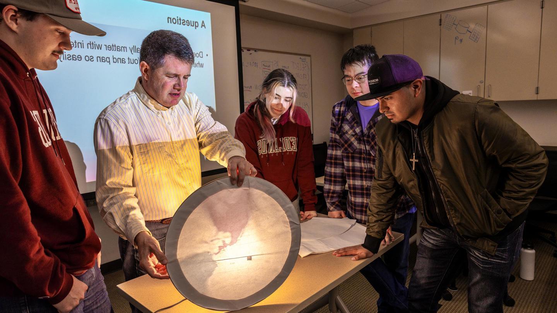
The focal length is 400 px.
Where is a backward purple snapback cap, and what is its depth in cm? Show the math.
Location: (390, 75)
Edge pixels: (355, 99), (415, 61)
Span in pixels = sqrt((415 - 355)^2 + (99 - 61)^2) = 71 px
True span: about 25.5 cm
Distance from the camera = focal length * true span / span in pixels = 400 * 25.5 / 71 = 143.7 cm
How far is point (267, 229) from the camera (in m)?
1.194
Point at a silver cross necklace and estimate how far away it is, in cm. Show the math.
Location: (414, 148)
Edge pixels: (413, 170), (415, 129)
Span in pixels = sqrt((415 - 413)^2 + (170 - 129)^2) = 41 px
True span: about 15.5 cm
Distance from the camera = focal length * true span / span in pixels = 400 * 15.5 / 41 = 151.2 cm
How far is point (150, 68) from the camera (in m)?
1.445
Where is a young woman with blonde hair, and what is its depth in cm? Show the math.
Location: (280, 140)
Edge pixels: (264, 79), (302, 219)
Span in pixels = sqrt((302 - 264)^2 + (219 - 79)^2) = 145 px
True span: about 74.3 cm
Distance from the camera = focal length * true span / span in pixels = 400 * 74.3 / 145 = 205.0 cm
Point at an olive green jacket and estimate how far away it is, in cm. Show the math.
Location: (461, 170)
Edge pixels: (373, 183), (546, 160)
Span in pixels = sqrt((546 - 373)^2 + (183 - 160)^2) = 175 px
True span: about 62.8 cm
Distance from the camera = focal length * true span / span in pixels = 400 * 62.8 / 175 = 143.5 cm
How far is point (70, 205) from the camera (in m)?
1.055
